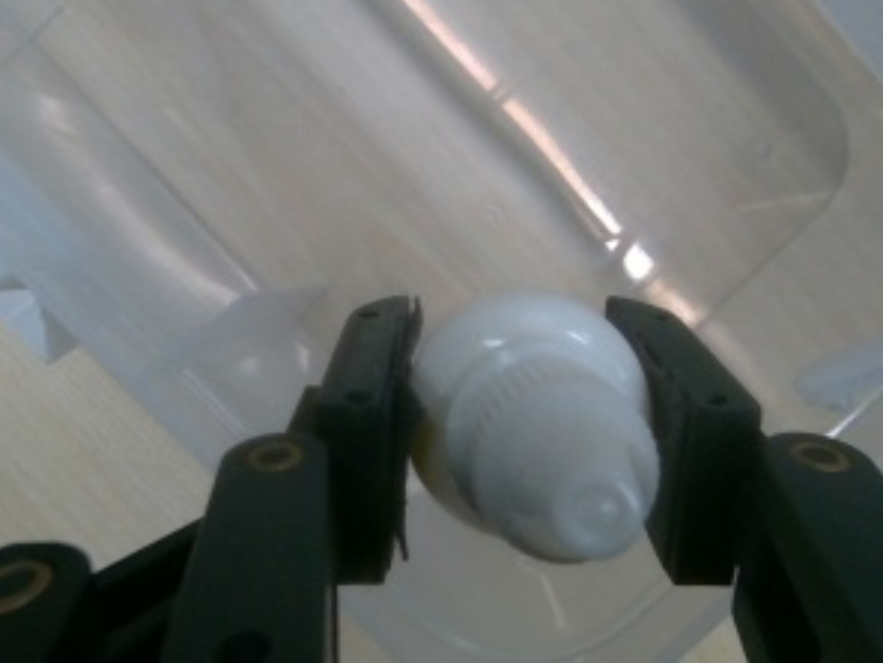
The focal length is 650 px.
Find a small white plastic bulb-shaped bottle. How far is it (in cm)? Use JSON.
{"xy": [532, 425], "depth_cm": 7.1}
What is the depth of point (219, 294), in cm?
21.1
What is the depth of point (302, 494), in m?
0.064
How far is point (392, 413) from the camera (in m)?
0.080
